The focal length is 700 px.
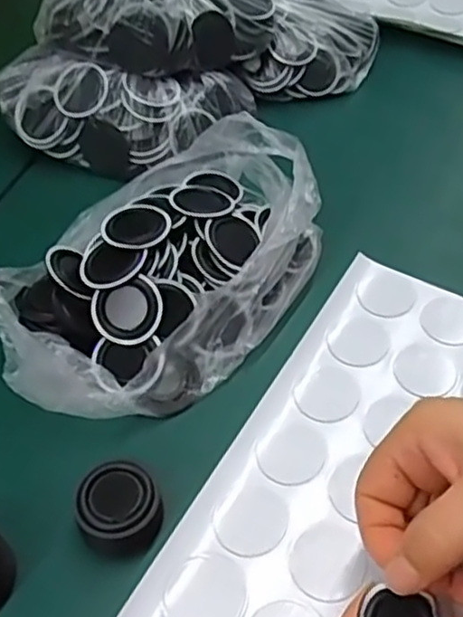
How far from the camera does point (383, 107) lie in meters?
0.542

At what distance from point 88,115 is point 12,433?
223mm

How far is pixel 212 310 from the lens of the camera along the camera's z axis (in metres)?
0.377

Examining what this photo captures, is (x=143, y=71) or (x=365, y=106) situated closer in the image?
(x=143, y=71)

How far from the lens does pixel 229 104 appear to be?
1.650 ft

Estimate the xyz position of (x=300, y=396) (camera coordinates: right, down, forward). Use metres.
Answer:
(0.038, 0.048, 0.380)

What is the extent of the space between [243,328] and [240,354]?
15 mm

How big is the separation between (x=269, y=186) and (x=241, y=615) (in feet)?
0.798

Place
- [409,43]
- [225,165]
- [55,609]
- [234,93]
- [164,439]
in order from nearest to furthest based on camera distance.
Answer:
[55,609], [164,439], [225,165], [234,93], [409,43]

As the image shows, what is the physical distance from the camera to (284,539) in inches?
13.08

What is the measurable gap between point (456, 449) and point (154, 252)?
20.3cm

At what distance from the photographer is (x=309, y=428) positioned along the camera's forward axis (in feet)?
1.208

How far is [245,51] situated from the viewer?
51.4 centimetres

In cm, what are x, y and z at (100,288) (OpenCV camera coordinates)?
(-7.0, -1.1, 38.5)

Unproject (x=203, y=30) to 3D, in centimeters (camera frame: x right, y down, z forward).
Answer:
(-2.0, -19.4, 49.3)

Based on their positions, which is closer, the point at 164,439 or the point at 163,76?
the point at 164,439

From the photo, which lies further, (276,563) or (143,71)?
(143,71)

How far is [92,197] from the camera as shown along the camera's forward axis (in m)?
0.491

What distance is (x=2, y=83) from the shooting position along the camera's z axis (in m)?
0.500

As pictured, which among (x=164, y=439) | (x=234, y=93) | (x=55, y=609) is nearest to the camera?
(x=55, y=609)

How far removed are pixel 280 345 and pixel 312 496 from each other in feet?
0.302

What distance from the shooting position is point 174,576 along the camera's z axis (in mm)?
323

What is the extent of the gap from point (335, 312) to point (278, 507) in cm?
12.6
